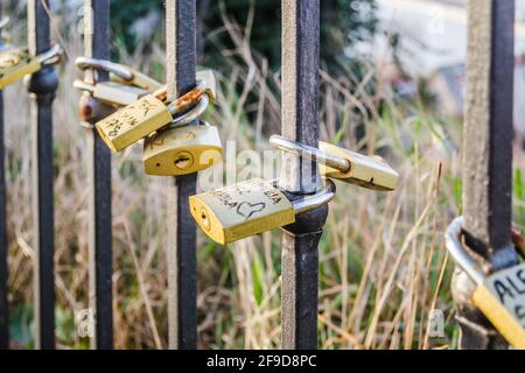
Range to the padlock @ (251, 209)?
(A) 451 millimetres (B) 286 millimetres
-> A
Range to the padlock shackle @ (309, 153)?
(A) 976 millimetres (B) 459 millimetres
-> B
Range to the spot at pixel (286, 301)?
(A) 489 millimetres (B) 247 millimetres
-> A
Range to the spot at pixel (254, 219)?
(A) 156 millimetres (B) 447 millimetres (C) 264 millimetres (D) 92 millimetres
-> B
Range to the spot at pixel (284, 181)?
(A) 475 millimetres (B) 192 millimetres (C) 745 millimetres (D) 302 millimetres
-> A
